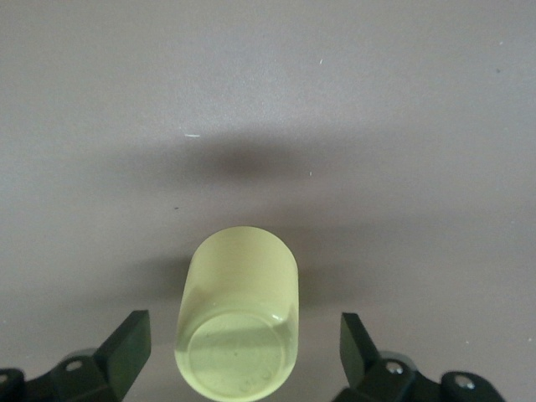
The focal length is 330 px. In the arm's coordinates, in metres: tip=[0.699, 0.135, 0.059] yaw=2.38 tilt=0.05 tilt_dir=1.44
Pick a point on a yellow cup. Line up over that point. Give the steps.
Yellow cup: pixel (243, 310)
Where the gripper would land: (248, 320)
Error right in the picture ≈ -0.002 m
Error up in the picture ≈ 0.016 m
Picture right, in the arm's axes = (cos(yaw), sin(yaw)) = (cos(2.38), sin(2.38)) = (-0.724, 0.690)
Picture up, in the arm's axes = (-sin(yaw), cos(yaw)) = (-0.690, -0.724)
Move = error right * picture right + error up * picture up = -0.002 * (-0.724, 0.690) + 0.016 * (-0.690, -0.724) = (-0.010, -0.013) m
Target = tip + move = (0.699, 0.135) + (-0.010, -0.013) = (0.689, 0.122) m
Length of the move = sqrt((-0.010)^2 + (-0.013)^2) = 0.016 m
Lined up before the move (within 0.02 m)? 0.016 < 0.02, so yes
